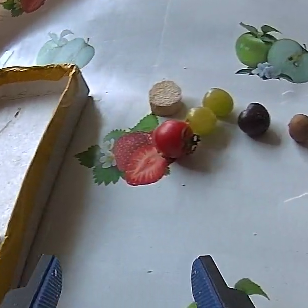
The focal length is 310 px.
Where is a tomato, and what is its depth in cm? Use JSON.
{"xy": [172, 138], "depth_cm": 22.9}
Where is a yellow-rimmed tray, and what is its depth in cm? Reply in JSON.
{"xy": [37, 158], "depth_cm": 23.2}
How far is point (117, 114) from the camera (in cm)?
29.1
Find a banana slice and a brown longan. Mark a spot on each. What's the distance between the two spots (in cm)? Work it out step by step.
Banana slice: at (165, 96), depth: about 26.5 cm
Brown longan: at (301, 127), depth: about 20.7 cm
Difference in the image plane: about 10.5 cm
Depth difference = 26.5 - 20.7 = 5.8 cm
Total distance = sqrt(difference in the image plane^2 + depth difference^2) = sqrt(10.5^2 + 5.8^2) = 12.0 cm
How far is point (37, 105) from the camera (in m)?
0.331
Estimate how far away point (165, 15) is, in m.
0.327
